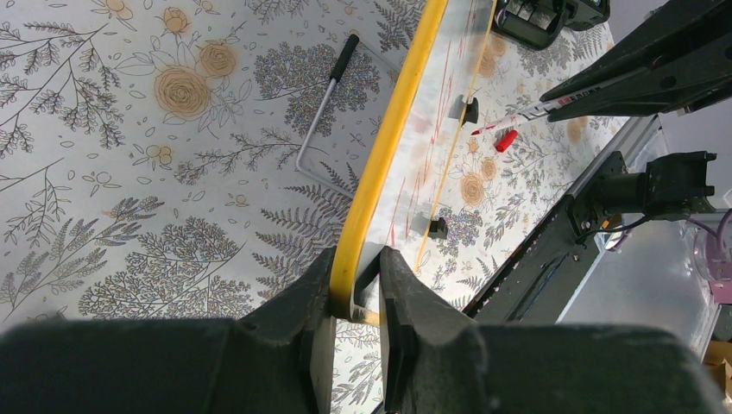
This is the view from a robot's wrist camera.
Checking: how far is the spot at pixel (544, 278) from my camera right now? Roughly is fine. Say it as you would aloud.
Fifty-two centimetres.
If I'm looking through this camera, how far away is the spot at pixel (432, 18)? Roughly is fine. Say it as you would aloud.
Twelve centimetres.
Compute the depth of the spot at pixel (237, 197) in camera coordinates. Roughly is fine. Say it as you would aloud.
Thirty centimetres.
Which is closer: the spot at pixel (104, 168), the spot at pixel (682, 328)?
The spot at pixel (104, 168).
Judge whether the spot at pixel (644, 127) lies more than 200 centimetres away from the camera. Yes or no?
No.
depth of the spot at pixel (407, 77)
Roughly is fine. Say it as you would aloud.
Eleven centimetres.
